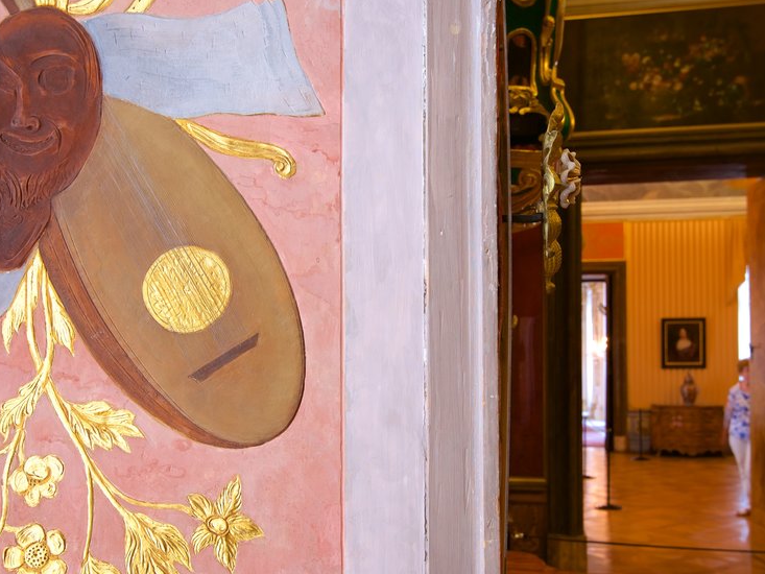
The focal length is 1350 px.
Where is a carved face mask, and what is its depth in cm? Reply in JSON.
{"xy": [38, 102], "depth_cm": 151.2}
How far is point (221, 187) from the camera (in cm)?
149.4
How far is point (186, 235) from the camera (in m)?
1.497
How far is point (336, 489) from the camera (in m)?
1.475
